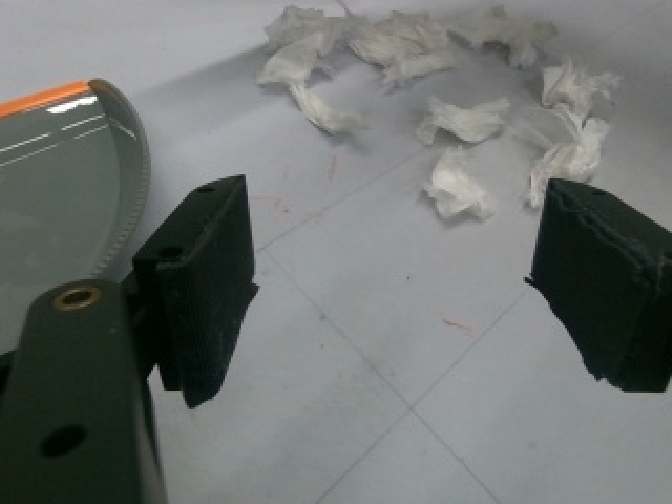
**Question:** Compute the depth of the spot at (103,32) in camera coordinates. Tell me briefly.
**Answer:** The depth is 281 mm.

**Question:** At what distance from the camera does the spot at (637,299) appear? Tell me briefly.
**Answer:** It's 74 mm away.

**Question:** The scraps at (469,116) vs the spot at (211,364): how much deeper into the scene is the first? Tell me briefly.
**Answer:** It's 172 mm deeper.

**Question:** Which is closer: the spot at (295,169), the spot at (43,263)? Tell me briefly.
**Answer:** Should be the spot at (43,263).

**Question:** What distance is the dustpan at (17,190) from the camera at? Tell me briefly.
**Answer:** That's 209 mm.

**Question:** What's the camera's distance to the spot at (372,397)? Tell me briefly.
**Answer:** 172 mm or so.

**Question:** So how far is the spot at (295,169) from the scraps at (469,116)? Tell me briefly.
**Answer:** roughly 106 mm

